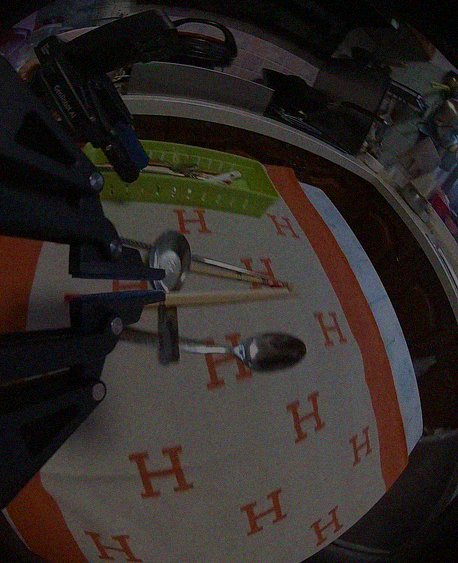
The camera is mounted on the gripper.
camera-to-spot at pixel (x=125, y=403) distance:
14.2 centimeters
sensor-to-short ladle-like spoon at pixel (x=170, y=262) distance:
20.1 centimeters
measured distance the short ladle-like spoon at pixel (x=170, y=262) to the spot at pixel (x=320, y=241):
26.8 centimeters
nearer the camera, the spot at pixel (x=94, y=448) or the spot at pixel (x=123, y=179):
the spot at pixel (x=94, y=448)
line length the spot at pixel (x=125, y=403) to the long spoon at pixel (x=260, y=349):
12.7 centimeters
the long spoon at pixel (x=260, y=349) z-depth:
18.8 centimeters
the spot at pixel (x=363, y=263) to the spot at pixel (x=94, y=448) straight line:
50.9 centimeters
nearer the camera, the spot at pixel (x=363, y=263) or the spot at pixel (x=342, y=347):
the spot at pixel (x=342, y=347)
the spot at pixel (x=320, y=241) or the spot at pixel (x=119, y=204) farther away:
the spot at pixel (x=320, y=241)
